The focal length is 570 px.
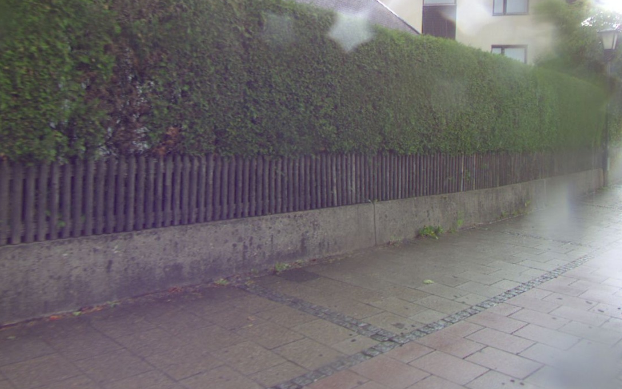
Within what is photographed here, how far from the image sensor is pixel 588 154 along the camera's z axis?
48.6ft

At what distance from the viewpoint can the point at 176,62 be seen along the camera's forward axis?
4514mm

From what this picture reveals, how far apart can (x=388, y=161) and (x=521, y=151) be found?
14.5 feet

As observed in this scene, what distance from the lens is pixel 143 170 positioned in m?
4.43

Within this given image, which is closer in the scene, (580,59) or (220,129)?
(220,129)

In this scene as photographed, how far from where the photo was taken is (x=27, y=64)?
3.55m

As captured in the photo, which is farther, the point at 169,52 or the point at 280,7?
the point at 280,7

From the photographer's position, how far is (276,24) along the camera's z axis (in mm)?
5433

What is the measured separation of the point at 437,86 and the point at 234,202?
3.77 m

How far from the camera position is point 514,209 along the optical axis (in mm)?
10230

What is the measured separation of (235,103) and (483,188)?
5.34m

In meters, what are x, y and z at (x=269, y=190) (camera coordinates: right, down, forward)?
(-0.42, -0.04, 5.68)

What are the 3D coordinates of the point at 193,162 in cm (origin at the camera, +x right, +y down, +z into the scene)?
(-101, -26, 481)

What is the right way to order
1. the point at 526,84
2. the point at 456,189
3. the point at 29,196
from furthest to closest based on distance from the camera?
1. the point at 526,84
2. the point at 456,189
3. the point at 29,196

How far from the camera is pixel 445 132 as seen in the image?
8.06m

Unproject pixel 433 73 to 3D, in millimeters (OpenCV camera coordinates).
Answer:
(1607, -1551, 7691)

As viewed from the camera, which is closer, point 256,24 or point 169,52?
point 169,52

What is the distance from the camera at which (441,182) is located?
26.8 ft

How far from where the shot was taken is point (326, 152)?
6.36m

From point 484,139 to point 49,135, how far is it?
22.7ft

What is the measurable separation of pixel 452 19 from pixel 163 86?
29693mm

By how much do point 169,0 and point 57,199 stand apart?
1801 mm

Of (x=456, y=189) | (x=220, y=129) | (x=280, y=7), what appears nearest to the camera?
(x=220, y=129)
